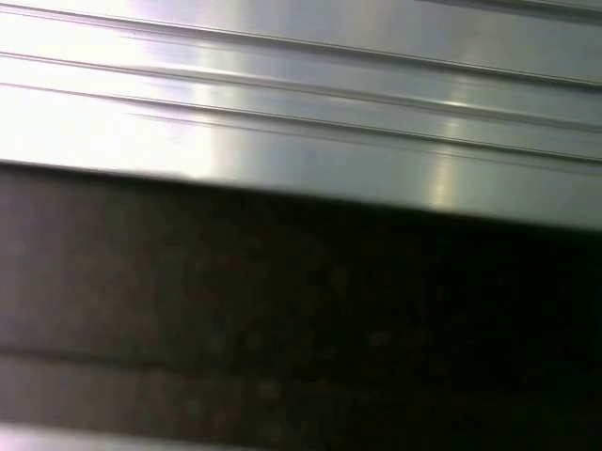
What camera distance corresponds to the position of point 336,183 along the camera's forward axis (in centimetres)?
19.5

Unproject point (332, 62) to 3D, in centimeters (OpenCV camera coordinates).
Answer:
(1.7, -8.9, 19.5)

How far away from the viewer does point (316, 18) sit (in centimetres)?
19.4

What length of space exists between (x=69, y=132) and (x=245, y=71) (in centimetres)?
9.7

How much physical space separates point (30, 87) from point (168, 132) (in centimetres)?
7.4

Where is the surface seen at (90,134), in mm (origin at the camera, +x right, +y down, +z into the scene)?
(-108, -50, 192)

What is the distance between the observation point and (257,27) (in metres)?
0.193

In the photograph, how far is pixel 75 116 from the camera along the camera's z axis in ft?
0.628

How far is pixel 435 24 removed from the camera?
0.196 m

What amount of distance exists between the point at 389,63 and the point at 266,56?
0.065 meters

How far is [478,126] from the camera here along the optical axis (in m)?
0.197

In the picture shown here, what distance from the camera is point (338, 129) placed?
19.6cm

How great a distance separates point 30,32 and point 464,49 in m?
0.226

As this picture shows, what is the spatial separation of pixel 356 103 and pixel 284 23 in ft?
0.186

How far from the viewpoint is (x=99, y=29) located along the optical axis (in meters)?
0.191

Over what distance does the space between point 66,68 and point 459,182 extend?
0.213 metres

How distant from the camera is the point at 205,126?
194mm

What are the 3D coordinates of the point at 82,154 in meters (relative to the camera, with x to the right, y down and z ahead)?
(-0.113, -0.040, 0.192)
